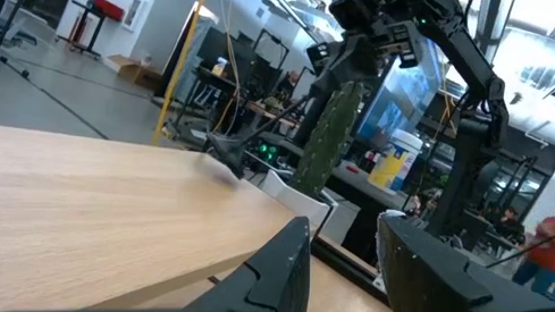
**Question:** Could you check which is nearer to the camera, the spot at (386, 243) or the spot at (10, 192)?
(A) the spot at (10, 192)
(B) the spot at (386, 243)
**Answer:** B

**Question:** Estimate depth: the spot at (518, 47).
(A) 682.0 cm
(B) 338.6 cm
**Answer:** B

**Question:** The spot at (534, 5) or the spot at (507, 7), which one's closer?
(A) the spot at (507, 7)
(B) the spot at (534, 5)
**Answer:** A

